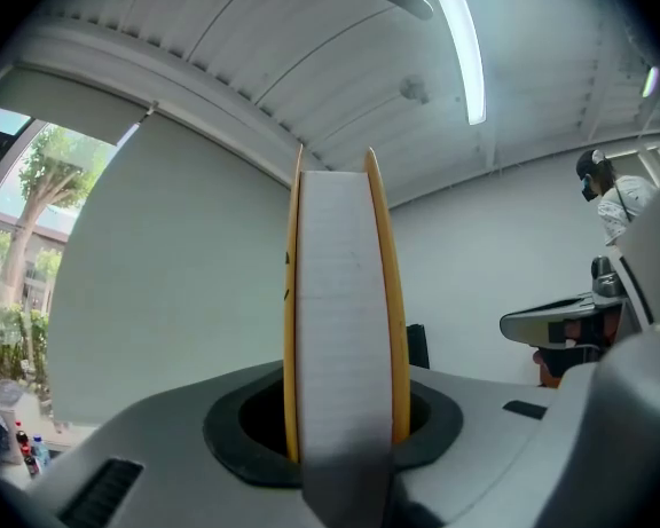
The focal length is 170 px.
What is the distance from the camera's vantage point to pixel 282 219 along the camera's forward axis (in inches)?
63.34

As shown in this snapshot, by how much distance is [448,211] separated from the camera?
201.6 cm

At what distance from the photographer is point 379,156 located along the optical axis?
1.857 meters

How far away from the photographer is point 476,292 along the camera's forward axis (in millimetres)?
1596

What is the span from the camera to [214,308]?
90.9 centimetres

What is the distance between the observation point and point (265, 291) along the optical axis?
124.7cm

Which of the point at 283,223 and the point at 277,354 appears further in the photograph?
the point at 283,223

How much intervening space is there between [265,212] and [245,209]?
0.196m

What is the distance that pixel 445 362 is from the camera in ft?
5.200

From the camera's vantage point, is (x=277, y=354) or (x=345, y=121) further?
(x=345, y=121)

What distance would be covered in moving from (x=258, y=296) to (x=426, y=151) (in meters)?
2.387

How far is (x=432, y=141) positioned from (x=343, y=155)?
1061 millimetres

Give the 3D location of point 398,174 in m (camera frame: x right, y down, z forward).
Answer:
(0.921, -1.225, 2.126)

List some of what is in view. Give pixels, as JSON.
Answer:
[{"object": "book", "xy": [339, 309]}]

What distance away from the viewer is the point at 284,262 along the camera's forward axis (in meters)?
1.483

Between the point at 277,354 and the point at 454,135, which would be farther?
the point at 454,135

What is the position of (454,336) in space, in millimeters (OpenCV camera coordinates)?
(1412, 811, 1616)

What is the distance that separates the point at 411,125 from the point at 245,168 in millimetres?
1712
